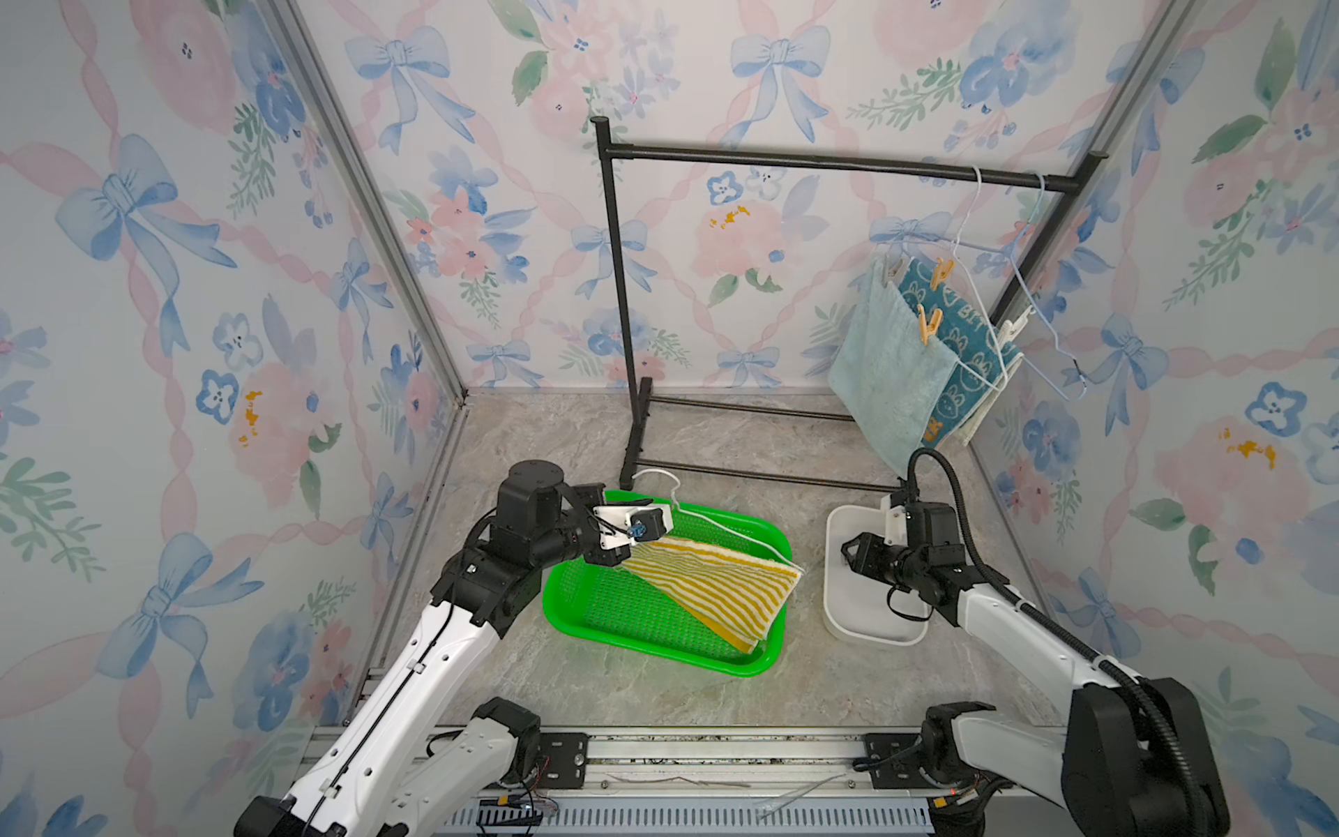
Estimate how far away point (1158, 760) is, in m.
0.444
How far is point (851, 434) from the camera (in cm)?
115.7
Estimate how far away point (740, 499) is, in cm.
105.1
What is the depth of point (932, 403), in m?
0.814
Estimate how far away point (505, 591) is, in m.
0.496
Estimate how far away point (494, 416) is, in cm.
119.3
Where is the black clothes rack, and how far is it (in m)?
(634, 406), 1.104 m
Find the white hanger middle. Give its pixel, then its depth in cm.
(982, 303), 70.2 cm
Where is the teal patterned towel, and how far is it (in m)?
(943, 305), 0.853 m
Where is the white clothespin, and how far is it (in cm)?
(1009, 328), 75.0 cm
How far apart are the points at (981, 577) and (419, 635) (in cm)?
61.1
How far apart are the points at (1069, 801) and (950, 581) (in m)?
0.229
